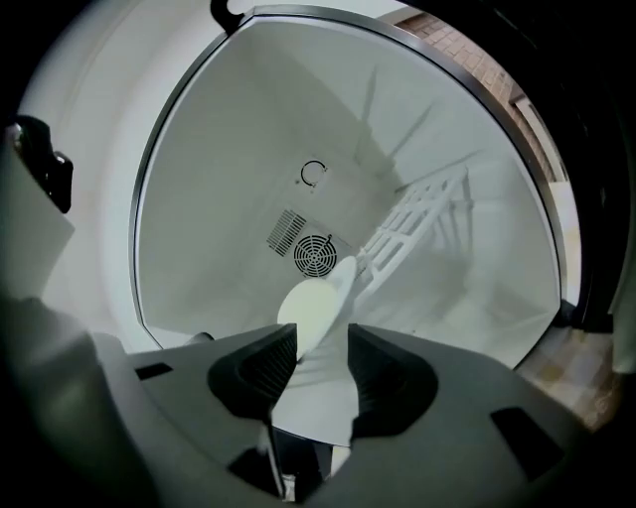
Query: What's the depth of pixel (278, 287) in this frame? [inches] Just the number.
Result: 12.3
Query: How long would a straight line from the round fan vent at pixel (314, 255) to pixel (278, 287) be? [inches] Just the number.
Result: 4.3
Query: Roughly how far is pixel (206, 275) from pixel (452, 281) in the actual scene? [inches] Just the number.
Result: 17.4
Query: Measure the straight-line distance from pixel (387, 314) to pixel (368, 207). [inches] Just the number.
Result: 8.0
Query: What is the depth value of the round fan vent at pixel (314, 255)? [inches] Just the number.
Result: 11.1
Query: Which one's nearer, pixel (452, 281) or pixel (387, 314)?
Result: pixel (452, 281)
Query: What's the camera depth reading for pixel (406, 142)? [inches] Just the number.
Result: 3.9
Query: What's the straight distance from pixel (321, 251) over to pixel (406, 142)? [inches] Just the number.
Result: 8.4
